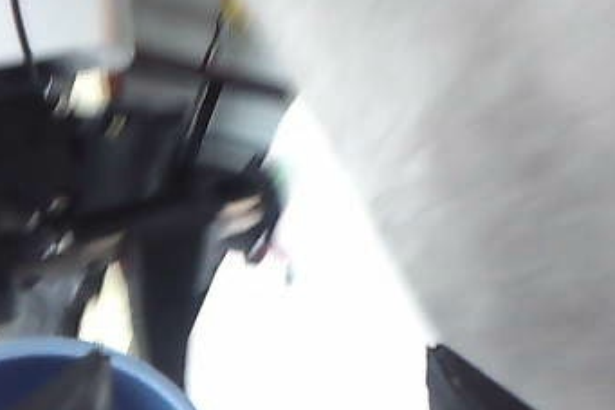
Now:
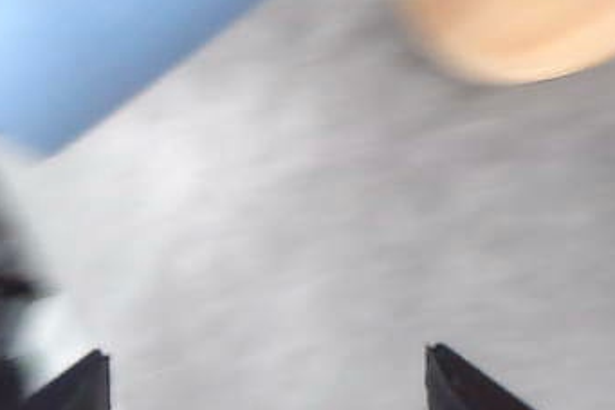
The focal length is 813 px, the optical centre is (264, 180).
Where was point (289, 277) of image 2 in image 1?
out of view
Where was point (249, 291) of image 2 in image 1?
[600, 121]
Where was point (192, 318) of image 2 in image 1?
[501, 145]
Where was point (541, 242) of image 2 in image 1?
out of view
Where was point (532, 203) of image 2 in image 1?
out of view
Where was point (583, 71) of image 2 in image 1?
out of view
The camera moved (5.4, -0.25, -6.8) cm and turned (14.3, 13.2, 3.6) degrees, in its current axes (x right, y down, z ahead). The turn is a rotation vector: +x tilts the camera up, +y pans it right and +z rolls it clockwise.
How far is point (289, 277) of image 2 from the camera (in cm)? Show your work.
Same point in image 1: out of view, so can't triangulate
Depth ~ 33.2 cm
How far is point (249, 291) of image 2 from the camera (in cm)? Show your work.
Same point in image 1: (600, 121)
Lens distortion: small
Corrected for the turn = (600, 121) rotated by (-14.3, -13.2, -3.6) degrees = (400, 309)
Parallax in x = 400 - 249 = 151 px
Pixels from centre = 400 - 264 = 136 px
Depth = (focal length * move right - pixels from centre * move ahead) / parallax = (813 * 5.4 - 136 * (-6.8)) / 151 = (4390.2 - (-924.8)) / 151 = 5315 / 151 = 35.2 cm
